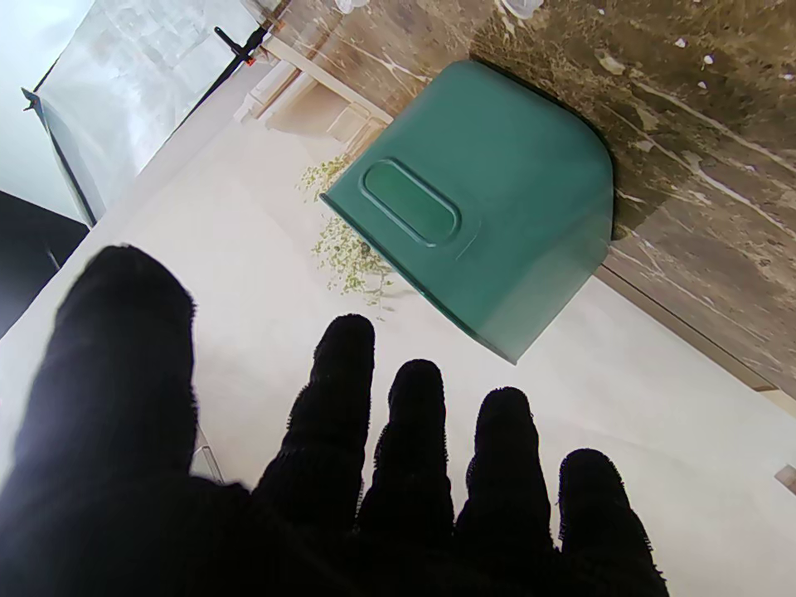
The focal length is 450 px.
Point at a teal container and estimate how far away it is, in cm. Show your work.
Position in the image: (473, 196)
Edge pixels: (413, 285), (570, 114)
Apparent size = sqrt((570 - 413)**2 + (285 - 114)**2) = 232 px
True size ~ 14.3 cm
Depth = focal length * true size / apparent size = 450 * 14.3 / 232 = 27.7 cm
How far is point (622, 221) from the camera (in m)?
0.37
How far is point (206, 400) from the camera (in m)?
0.85
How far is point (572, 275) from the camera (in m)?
0.39
